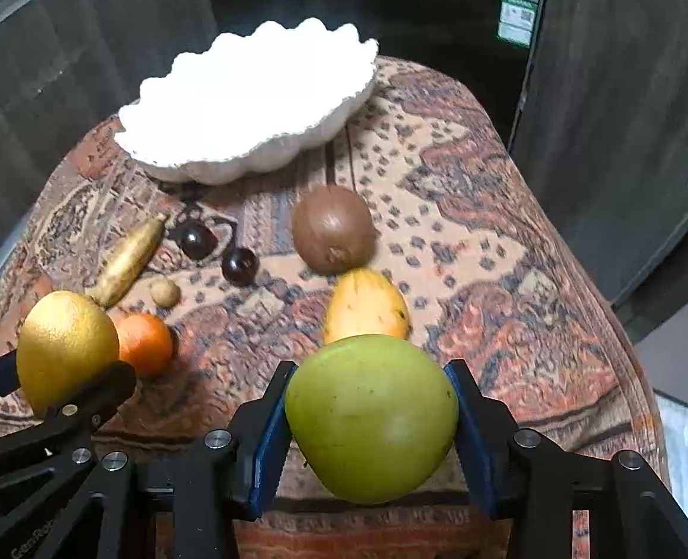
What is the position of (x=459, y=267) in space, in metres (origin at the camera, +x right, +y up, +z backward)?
(0.082, 0.009, -0.250)

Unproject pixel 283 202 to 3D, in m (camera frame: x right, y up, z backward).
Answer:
(-0.053, 0.067, -0.308)

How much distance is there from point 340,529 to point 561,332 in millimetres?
190

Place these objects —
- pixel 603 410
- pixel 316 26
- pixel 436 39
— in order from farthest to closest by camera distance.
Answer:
pixel 436 39 → pixel 316 26 → pixel 603 410

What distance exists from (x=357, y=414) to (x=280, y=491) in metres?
0.14

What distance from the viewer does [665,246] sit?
1.437 feet

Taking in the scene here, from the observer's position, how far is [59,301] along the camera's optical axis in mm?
126

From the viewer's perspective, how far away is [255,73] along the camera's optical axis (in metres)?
0.41

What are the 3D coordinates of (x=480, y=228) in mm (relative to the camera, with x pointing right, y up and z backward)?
(105, 39, -266)

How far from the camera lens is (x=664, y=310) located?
0.43m

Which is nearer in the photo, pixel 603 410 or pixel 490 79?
pixel 603 410

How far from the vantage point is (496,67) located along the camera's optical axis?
40.8 centimetres

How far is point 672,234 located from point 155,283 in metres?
0.71

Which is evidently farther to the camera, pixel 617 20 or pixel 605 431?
pixel 617 20

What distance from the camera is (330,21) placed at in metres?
0.48

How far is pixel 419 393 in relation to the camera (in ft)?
0.27

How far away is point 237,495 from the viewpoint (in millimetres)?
63

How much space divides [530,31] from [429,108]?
0.19 metres

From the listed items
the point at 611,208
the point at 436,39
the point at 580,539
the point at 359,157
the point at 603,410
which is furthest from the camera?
the point at 611,208

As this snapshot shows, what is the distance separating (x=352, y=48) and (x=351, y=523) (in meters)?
0.43

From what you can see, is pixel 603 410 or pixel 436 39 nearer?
pixel 603 410

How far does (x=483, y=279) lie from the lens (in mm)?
243

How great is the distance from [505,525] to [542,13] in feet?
1.68
